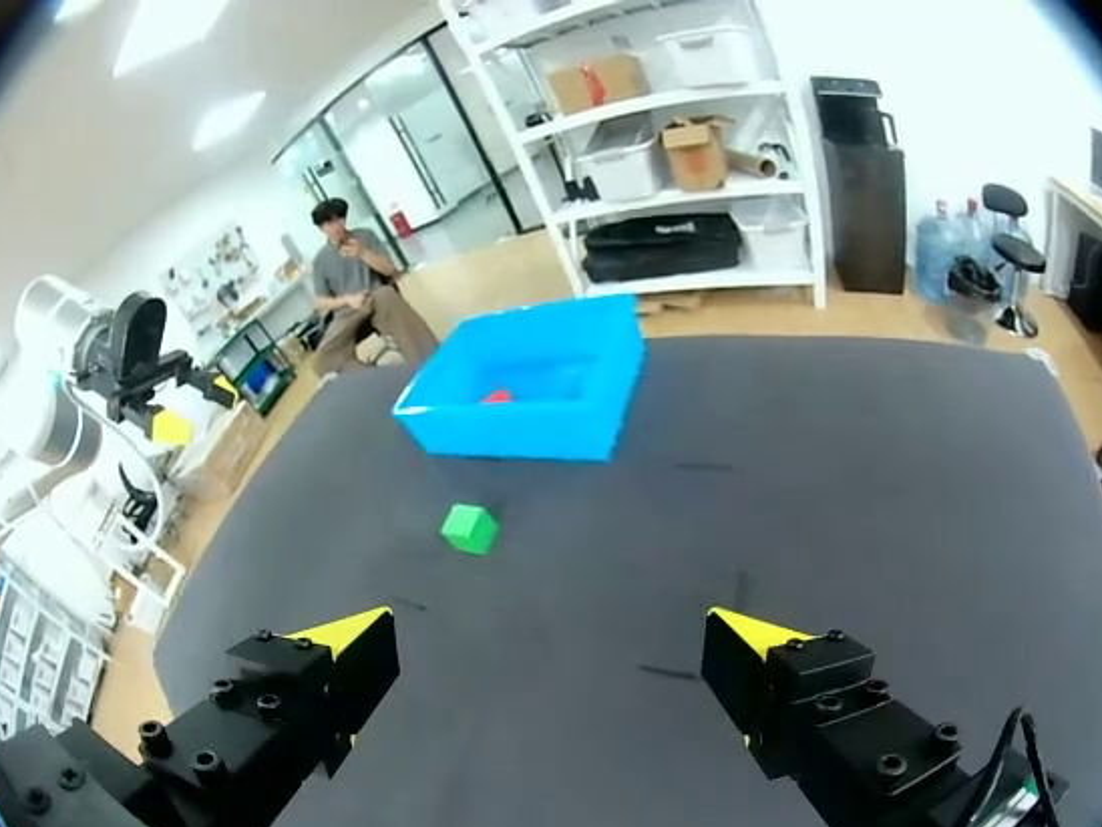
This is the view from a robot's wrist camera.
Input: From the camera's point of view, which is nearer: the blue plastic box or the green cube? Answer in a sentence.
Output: Between the blue plastic box and the green cube, the one more in the foreground is the green cube.
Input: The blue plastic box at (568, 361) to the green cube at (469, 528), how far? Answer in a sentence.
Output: The Euclidean distance from the blue plastic box at (568, 361) to the green cube at (469, 528) measures 24.0 centimetres.
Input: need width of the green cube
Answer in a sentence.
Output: The breadth of the green cube is about 4.4 centimetres.
